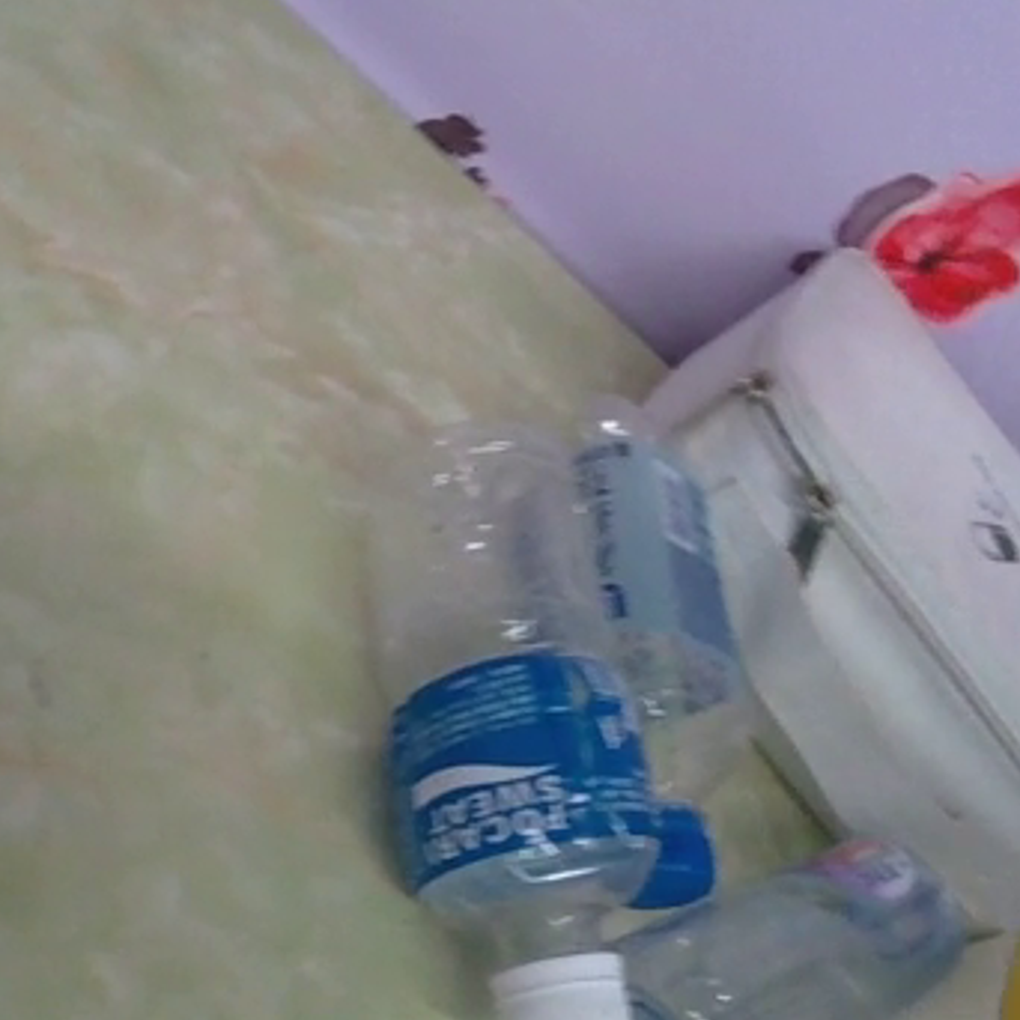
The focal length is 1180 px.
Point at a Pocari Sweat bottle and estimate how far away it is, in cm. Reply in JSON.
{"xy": [520, 782], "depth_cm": 27.0}
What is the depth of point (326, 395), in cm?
38.1
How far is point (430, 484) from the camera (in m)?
0.31
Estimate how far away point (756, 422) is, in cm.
39.9
